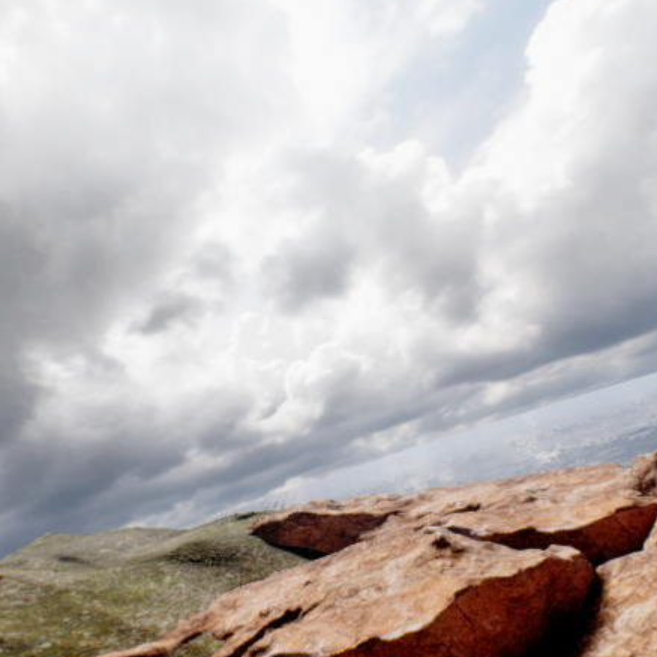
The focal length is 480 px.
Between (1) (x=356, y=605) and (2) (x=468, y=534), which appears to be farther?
(2) (x=468, y=534)

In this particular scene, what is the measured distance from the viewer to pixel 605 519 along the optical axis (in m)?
62.1

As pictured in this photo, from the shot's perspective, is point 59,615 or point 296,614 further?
point 59,615

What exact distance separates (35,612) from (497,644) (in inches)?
2363

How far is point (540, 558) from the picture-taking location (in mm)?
50081

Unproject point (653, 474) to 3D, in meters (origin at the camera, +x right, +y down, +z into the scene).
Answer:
(49.07, 23.10, 76.51)

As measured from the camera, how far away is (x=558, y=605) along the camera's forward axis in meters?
49.6

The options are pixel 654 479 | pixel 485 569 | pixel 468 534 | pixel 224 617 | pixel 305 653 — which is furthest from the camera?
pixel 654 479

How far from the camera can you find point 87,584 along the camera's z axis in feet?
231

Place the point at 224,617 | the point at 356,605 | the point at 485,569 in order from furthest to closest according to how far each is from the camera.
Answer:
the point at 224,617 → the point at 485,569 → the point at 356,605

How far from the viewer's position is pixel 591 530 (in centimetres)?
6162

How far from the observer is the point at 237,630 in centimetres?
5376

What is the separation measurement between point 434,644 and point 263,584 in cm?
3351

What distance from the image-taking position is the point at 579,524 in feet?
206

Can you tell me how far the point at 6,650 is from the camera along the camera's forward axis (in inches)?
2009

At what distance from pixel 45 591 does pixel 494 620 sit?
2555 inches

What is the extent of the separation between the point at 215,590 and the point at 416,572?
31.3 m

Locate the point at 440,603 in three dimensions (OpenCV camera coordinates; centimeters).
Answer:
(997, 2538, 4274)

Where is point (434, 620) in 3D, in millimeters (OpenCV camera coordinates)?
(9030, 25726, 40729)

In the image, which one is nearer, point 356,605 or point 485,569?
point 356,605

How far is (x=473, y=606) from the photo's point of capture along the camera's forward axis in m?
42.7

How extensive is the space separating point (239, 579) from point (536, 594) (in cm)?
4351

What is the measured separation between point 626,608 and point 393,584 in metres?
21.8
